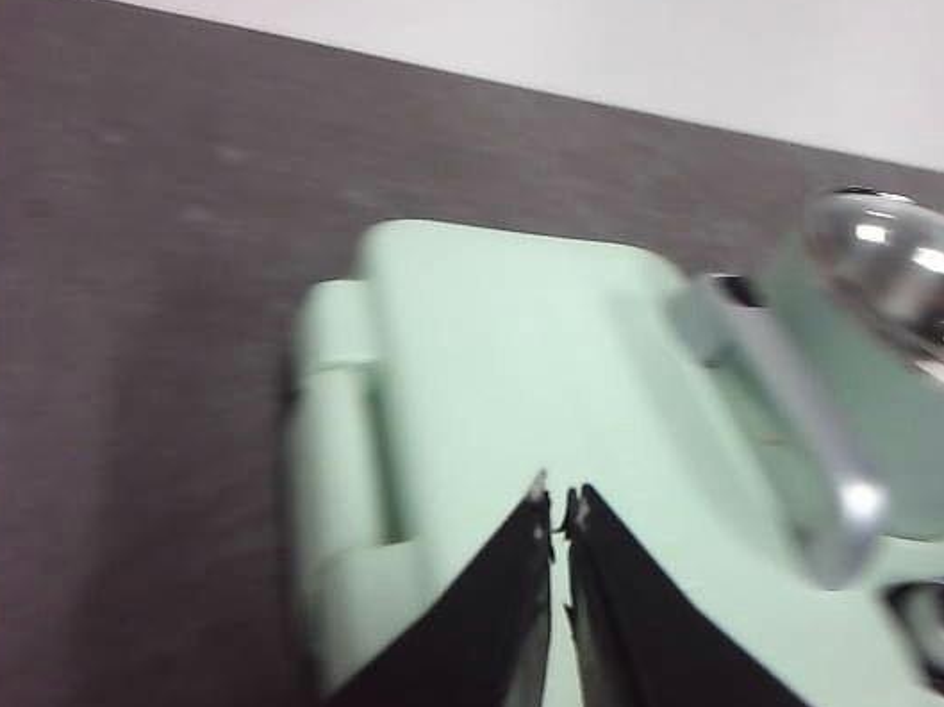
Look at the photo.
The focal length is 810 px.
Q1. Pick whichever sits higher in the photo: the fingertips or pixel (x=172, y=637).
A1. The fingertips are higher in the photo.

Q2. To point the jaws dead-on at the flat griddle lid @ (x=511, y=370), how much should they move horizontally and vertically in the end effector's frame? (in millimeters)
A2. Shift 20 millimeters left and 57 millimeters down.

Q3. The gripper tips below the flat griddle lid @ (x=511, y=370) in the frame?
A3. Yes.

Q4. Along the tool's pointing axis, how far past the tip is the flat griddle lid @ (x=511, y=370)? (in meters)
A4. Something like 0.180 meters.

